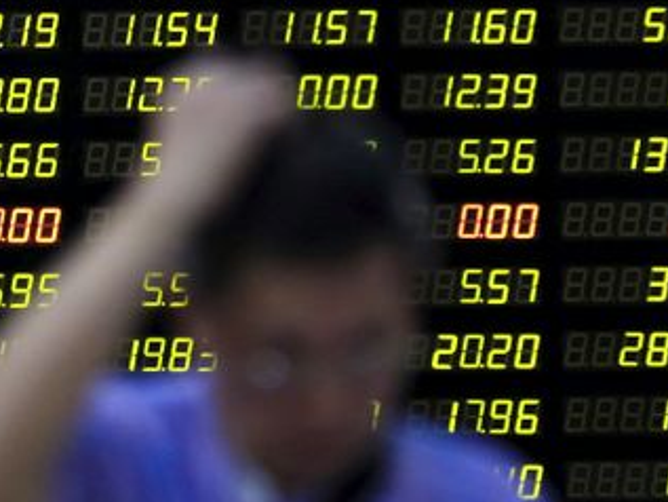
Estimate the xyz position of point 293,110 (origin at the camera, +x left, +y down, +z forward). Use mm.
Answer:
(35, -122, 6278)

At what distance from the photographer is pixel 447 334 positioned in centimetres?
2010

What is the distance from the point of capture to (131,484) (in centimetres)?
633

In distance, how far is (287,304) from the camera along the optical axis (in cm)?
604

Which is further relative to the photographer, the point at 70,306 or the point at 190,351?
the point at 190,351

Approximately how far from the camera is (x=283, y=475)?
6.24 meters

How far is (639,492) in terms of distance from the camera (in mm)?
20584

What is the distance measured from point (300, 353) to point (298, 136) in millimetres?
281

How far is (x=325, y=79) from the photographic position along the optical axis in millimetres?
19668

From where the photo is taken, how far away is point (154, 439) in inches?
251

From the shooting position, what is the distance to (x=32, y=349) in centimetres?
607

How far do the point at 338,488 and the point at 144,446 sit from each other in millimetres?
198

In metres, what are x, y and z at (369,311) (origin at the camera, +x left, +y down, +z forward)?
(-0.03, 0.05, 6.05)

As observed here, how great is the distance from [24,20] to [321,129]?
13.7 metres

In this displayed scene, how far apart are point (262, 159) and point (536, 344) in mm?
13995

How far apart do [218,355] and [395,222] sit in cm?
21

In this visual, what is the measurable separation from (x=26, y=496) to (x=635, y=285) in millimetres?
14247

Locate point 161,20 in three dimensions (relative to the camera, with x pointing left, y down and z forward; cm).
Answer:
(47, -63, 1978)

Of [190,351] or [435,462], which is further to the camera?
[190,351]

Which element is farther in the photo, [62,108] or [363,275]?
[62,108]

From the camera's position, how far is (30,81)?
19781mm
